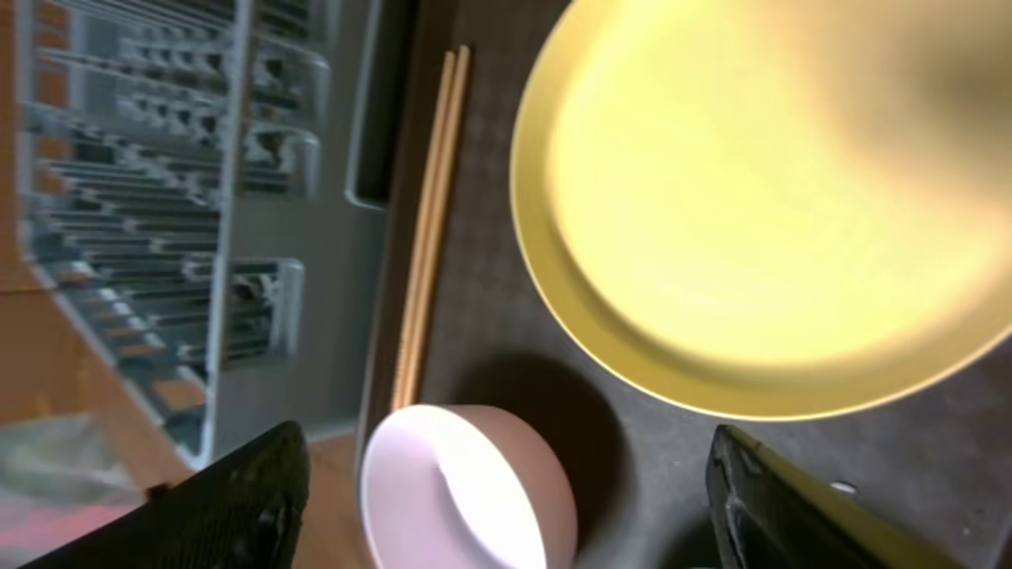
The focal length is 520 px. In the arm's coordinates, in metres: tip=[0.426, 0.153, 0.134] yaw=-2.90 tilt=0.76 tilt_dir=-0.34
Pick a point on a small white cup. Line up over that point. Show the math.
Small white cup: at (468, 506)
Where the gripper would land: (717, 360)
Error right in the image ≈ -0.133 m
Error up in the image ≈ -0.100 m
Image right, in the arm's axes = (cos(yaw), sin(yaw)) = (cos(-2.90), sin(-2.90)) = (-0.971, -0.239)
Image up, in the arm's axes = (-sin(yaw), cos(yaw)) = (0.239, -0.971)
Move = error right * image right + error up * image up = -0.133 * (-0.971, -0.239) + (-0.100) * (0.239, -0.971) = (0.105, 0.129) m
Target = tip + move = (0.426, 0.153) + (0.105, 0.129) = (0.531, 0.282) m
Distance to move = sqrt(0.105^2 + 0.129^2) = 0.166 m
Lined up already (within 0.02 m)? 0.166 >= 0.02, so no
